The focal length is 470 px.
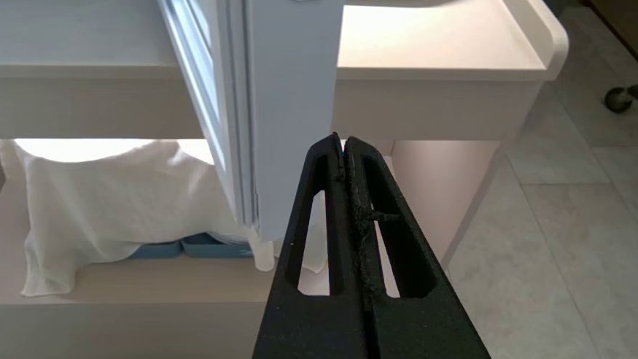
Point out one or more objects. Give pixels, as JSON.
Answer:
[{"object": "open door", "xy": [287, 60]}]

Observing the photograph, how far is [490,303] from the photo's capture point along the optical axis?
48.79 inches

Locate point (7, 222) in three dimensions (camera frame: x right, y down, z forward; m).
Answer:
(-0.570, 0.079, 0.849)

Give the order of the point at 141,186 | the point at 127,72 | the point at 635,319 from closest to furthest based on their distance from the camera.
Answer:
1. the point at 127,72
2. the point at 141,186
3. the point at 635,319

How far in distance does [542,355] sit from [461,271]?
0.269 meters

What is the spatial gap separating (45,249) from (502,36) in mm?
723

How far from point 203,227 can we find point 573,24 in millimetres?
1955

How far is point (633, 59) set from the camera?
1.947m

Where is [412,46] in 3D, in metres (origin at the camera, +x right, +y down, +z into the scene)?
(0.090, -0.129, 0.465)

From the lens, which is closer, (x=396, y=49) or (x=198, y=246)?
(x=396, y=49)

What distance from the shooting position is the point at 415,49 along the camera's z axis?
1.515 feet

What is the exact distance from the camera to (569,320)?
123.0cm

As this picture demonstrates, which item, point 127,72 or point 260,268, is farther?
point 260,268

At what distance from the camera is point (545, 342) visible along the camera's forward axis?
1187mm

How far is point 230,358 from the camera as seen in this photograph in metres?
0.991

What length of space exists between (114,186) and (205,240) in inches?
7.38

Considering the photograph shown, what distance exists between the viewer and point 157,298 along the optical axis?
791 millimetres

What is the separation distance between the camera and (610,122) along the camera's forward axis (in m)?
1.698
